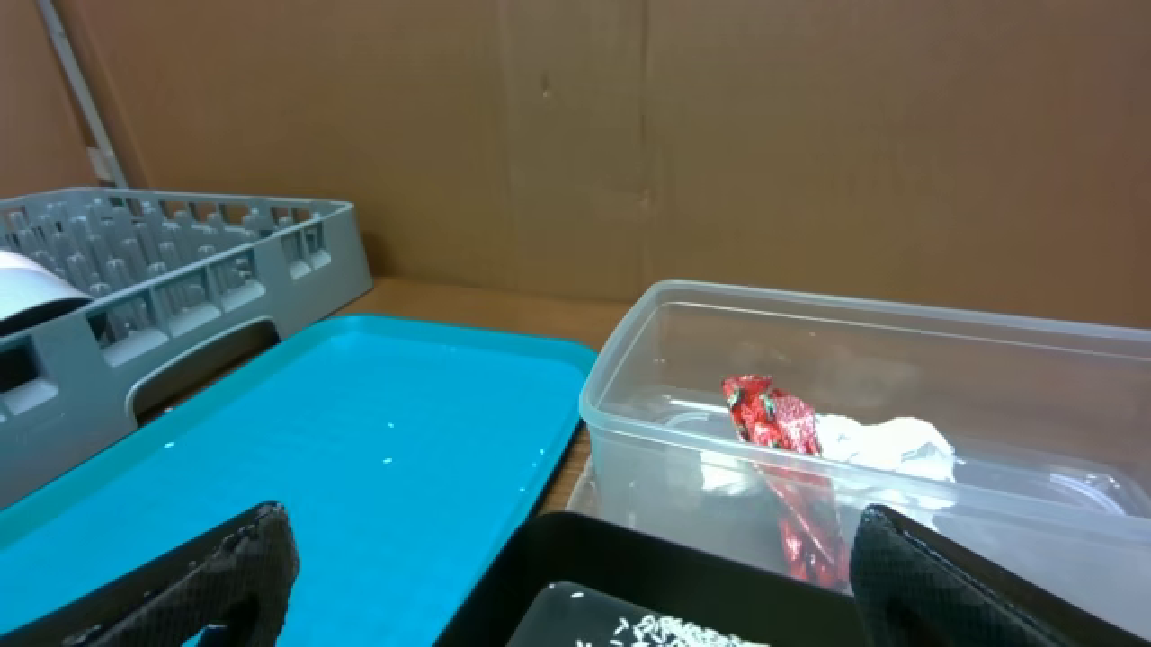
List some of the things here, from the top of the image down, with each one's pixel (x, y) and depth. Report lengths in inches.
1. gray dish rack: [180, 284], 18.9 in
2. clear plastic container: [1047, 423], 14.7 in
3. white crumpled tissue: [912, 446], 13.4 in
4. blue plastic tray: [401, 455], 16.2 in
5. red foil wrapper: [813, 547], 10.3 in
6. black tray: [553, 554], 12.0 in

